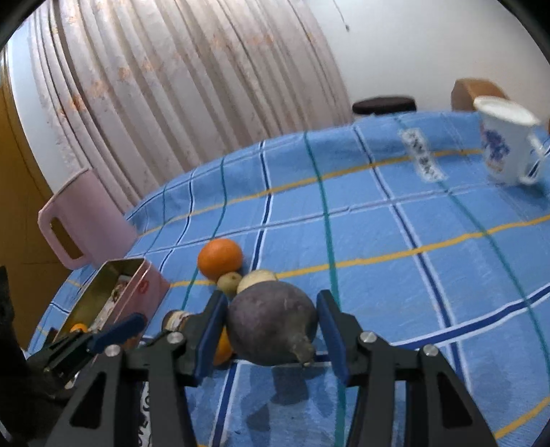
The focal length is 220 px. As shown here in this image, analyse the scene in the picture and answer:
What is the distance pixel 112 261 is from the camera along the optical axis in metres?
0.28

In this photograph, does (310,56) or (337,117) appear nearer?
(310,56)

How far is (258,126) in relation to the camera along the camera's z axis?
1320mm

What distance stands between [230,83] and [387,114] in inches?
50.69

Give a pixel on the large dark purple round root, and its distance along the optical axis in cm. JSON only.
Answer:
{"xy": [271, 326], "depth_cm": 9.4}

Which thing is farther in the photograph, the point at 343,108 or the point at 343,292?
the point at 343,108

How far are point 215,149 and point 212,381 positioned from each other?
4.172 feet

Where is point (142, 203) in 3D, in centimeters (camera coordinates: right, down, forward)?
(-32.4, -5.5, 46.9)

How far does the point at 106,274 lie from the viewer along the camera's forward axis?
0.28m

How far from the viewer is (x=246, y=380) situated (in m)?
0.12

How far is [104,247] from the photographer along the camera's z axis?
36.2 centimetres

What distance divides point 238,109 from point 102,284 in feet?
4.21

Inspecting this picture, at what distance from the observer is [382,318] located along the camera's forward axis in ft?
0.41

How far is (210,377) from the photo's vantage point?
13.0cm

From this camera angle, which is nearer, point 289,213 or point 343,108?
point 289,213

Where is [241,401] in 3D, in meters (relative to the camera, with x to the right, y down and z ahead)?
(-0.022, 0.117, 0.109)

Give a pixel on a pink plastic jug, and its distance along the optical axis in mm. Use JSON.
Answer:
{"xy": [84, 218], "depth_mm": 325}

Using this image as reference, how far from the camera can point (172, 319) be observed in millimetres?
153

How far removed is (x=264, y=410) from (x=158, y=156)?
115.1cm
